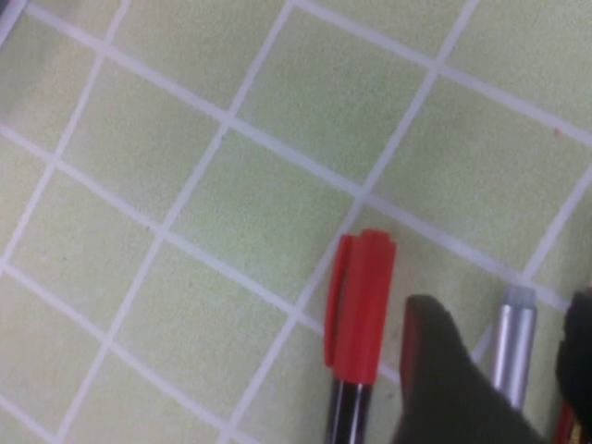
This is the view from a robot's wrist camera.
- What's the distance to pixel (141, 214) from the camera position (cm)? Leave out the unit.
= 18
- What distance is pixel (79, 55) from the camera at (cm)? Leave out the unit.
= 19
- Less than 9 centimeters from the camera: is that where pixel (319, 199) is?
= no
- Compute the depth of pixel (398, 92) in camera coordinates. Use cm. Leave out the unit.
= 16
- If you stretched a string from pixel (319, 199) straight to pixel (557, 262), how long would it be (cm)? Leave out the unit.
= 7
